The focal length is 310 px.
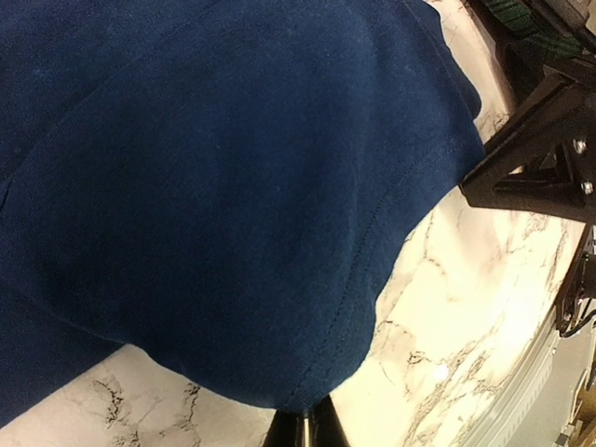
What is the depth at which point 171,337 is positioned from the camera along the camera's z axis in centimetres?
9.6

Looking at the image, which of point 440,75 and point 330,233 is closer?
point 330,233

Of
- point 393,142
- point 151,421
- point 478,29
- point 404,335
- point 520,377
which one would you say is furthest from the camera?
point 520,377

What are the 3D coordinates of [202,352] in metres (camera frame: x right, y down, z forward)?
(-0.034, 0.042, 0.098)

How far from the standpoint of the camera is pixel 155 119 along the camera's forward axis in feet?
0.300

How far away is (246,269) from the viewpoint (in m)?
0.104

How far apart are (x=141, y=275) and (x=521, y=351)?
316 millimetres

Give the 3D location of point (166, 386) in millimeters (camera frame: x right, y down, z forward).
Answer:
(-52, 59, 101)

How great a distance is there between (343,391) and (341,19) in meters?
0.175

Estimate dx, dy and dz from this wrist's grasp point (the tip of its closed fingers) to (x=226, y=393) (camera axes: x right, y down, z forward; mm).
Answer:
(-28, 5, 6)

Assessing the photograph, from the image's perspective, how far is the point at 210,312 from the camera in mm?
99

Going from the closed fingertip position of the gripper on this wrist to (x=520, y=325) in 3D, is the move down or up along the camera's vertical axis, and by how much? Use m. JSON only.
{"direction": "down", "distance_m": 0.033}

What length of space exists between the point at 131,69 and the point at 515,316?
30.3cm

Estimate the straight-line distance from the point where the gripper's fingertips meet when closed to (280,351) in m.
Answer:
0.017

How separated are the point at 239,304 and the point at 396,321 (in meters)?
0.088

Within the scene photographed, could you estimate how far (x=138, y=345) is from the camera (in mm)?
93

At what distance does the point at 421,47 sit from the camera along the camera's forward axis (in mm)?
141

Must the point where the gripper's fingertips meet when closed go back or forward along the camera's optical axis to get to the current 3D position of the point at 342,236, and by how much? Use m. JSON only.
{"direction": "forward", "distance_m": 0.022}

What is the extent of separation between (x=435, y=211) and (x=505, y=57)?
158 mm

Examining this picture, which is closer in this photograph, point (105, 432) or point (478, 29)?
point (105, 432)

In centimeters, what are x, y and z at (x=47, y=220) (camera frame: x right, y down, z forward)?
(-8.1, -0.3, 7.7)

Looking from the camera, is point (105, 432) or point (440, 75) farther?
point (440, 75)

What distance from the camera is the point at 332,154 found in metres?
0.117

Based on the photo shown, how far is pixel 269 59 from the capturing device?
10.8 cm

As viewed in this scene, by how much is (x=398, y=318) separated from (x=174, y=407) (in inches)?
4.44

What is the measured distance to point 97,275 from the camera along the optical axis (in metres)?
0.086

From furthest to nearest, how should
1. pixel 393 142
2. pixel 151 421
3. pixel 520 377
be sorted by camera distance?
pixel 520 377 → pixel 393 142 → pixel 151 421
